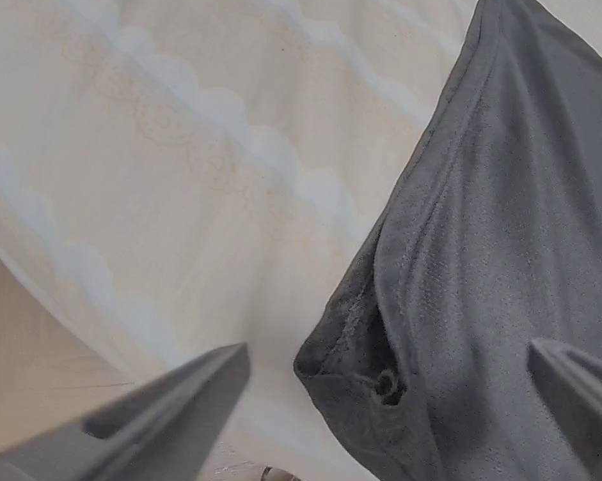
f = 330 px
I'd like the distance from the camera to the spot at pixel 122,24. It's 13.3 cm away.
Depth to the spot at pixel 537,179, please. That's 14.7 cm.
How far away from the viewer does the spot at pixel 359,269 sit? That's 12.0 cm.
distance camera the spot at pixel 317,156 It's roughly 13.3 cm from the lens.
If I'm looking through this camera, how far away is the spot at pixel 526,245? Approximately 13.3 cm.
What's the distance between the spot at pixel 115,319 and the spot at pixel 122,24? roughly 12.8 cm
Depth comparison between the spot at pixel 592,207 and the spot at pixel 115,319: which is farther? That's the spot at pixel 592,207.
